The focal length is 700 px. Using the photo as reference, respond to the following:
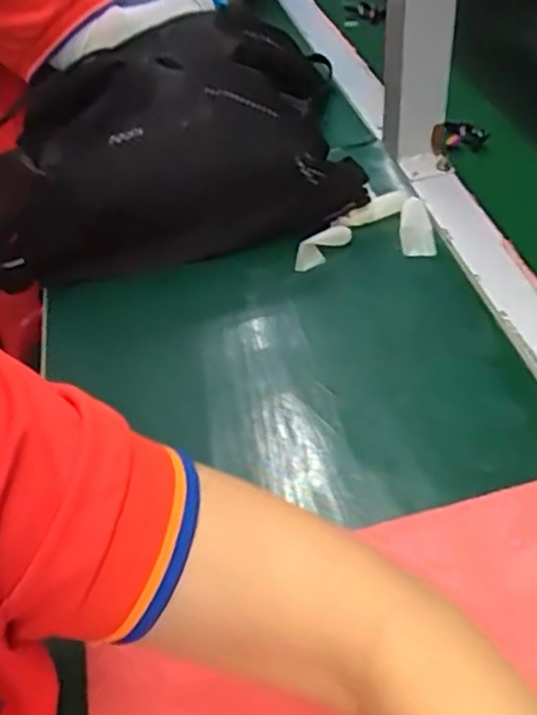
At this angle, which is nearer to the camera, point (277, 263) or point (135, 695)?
point (135, 695)

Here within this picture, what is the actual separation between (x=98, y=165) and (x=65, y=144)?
45 millimetres

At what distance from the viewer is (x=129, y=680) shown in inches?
11.99

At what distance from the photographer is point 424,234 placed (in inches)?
20.70

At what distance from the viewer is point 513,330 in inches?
17.60

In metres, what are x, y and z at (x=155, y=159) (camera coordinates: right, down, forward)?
(-0.084, -0.147, 0.517)

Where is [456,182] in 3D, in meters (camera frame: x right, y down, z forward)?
(0.160, -0.149, 0.587)

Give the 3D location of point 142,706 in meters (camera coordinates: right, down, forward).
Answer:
(-0.053, 0.148, 0.297)

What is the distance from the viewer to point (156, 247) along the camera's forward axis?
0.514m

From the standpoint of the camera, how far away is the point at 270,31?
0.655m

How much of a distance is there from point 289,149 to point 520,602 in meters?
0.364

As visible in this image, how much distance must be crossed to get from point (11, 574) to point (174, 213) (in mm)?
357

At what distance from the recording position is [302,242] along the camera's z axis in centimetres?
51.9

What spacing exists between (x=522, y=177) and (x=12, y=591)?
1.799ft

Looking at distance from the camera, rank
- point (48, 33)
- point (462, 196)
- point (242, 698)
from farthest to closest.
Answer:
point (48, 33) → point (462, 196) → point (242, 698)

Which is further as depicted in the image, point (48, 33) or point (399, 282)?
point (48, 33)

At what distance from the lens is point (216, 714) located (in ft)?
0.957

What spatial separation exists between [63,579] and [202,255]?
1.129 ft

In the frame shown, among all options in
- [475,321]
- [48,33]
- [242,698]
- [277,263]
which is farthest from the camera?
[48,33]

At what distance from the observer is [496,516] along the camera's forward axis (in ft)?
1.124

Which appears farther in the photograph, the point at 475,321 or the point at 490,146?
the point at 490,146

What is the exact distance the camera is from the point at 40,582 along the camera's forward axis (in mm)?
206

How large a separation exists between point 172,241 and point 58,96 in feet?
1.179
